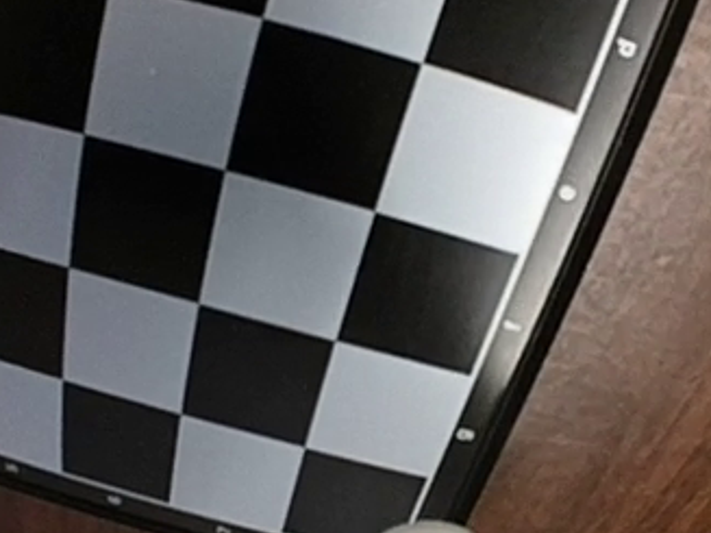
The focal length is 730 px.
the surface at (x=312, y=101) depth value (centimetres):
14.0
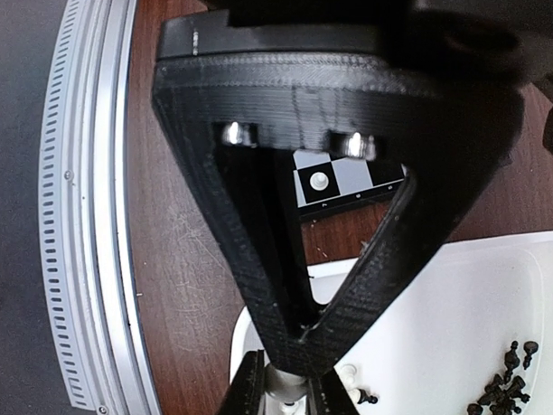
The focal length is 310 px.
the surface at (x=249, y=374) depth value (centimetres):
7.8
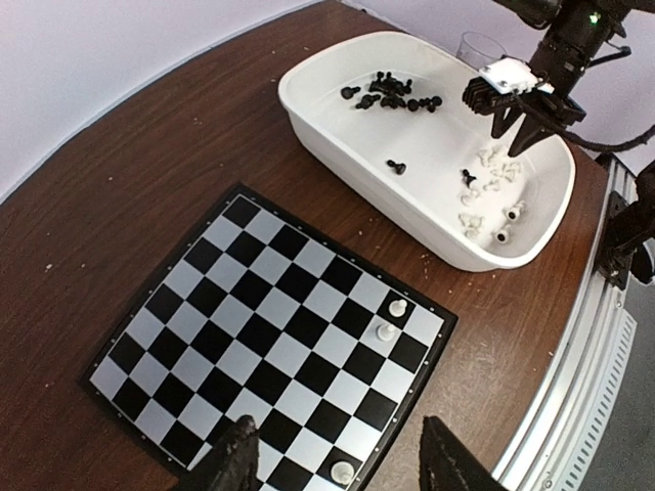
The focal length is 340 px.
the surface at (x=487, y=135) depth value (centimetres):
47.1
